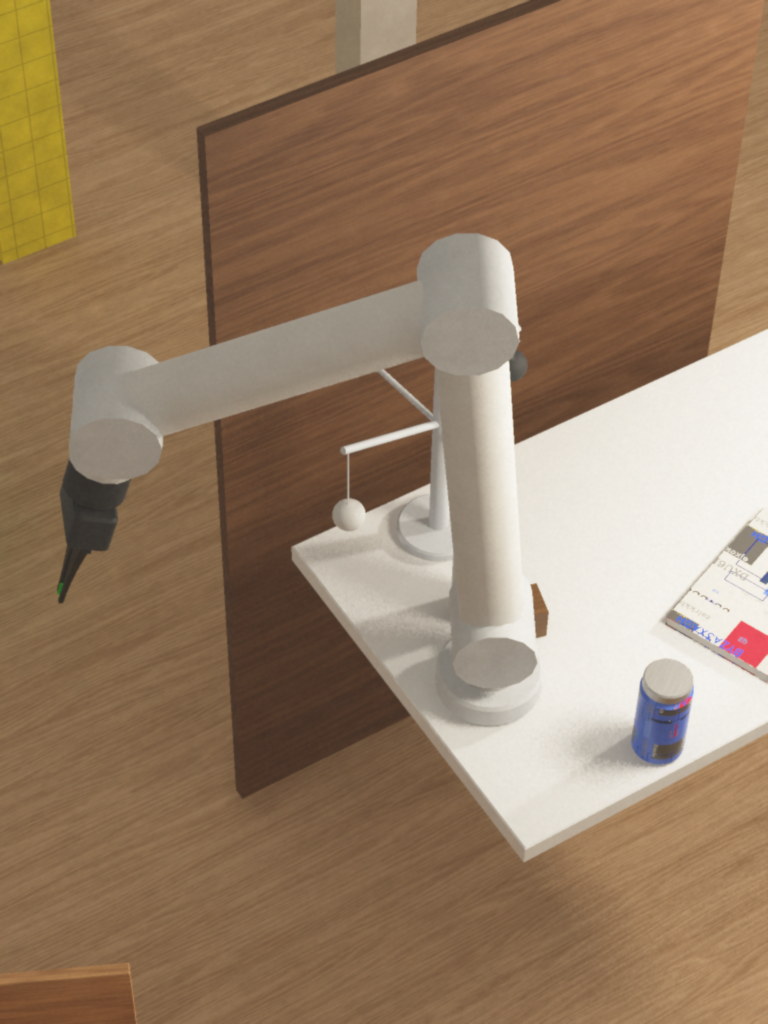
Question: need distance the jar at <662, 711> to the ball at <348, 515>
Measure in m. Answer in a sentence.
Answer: The actual distance between the jar at <662, 711> and the ball at <348, 515> is close to 0.44 m.

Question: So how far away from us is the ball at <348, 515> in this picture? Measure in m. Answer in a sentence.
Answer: Relative to the camera, the ball at <348, 515> sits at a depth of 2.91 m.

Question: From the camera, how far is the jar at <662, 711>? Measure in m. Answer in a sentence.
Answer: The distance between the camera and the jar at <662, 711> comes out to 2.80 m.

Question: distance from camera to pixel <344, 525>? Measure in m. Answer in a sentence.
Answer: Pixel <344, 525> appears at a camera distance of 2.92 m.

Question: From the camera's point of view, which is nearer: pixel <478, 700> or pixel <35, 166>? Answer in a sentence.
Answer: Depth-wise, of pixel <478, 700> and pixel <35, 166>, the nearer is pixel <478, 700>.

